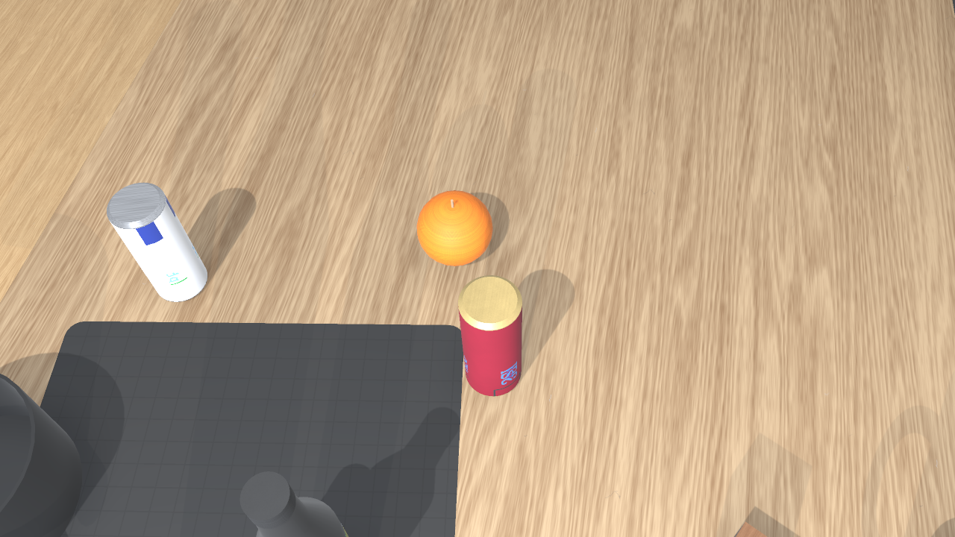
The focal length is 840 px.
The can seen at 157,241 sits 0.77 m from the camera.
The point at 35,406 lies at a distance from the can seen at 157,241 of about 0.17 m.
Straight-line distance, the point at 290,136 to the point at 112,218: 0.27 m.
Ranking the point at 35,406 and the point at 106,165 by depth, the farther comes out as the point at 106,165.
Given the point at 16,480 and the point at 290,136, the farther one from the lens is the point at 290,136.
